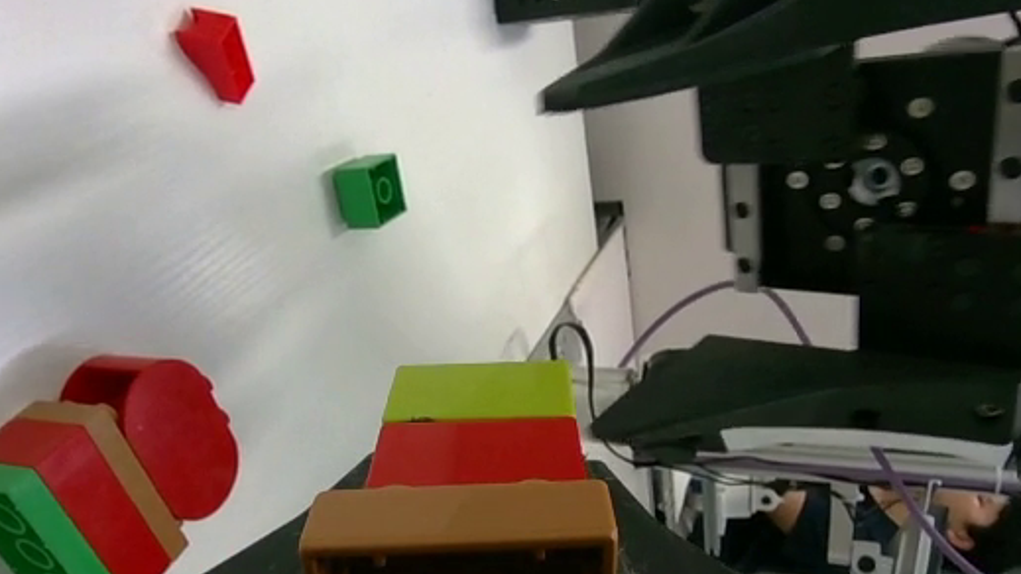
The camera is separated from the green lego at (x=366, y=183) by 38.7 centimeters.
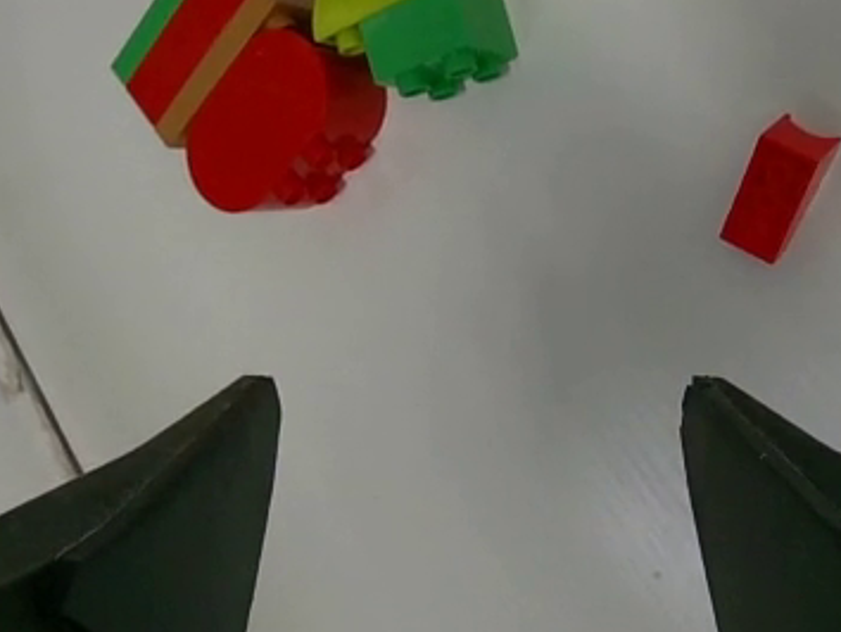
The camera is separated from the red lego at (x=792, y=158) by 22.7 centimeters.
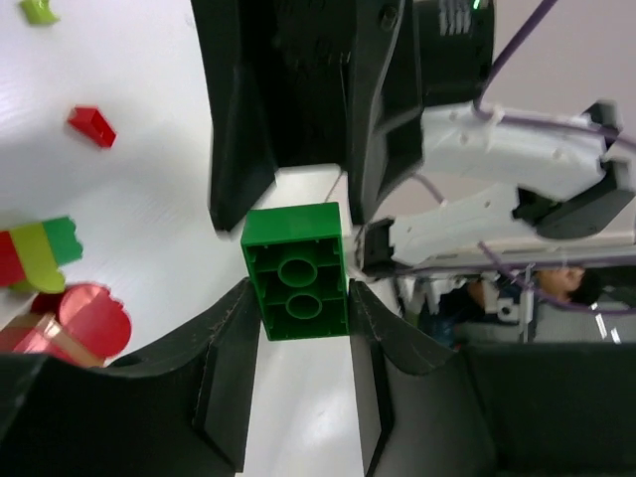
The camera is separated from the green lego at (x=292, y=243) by 12.9 centimeters.
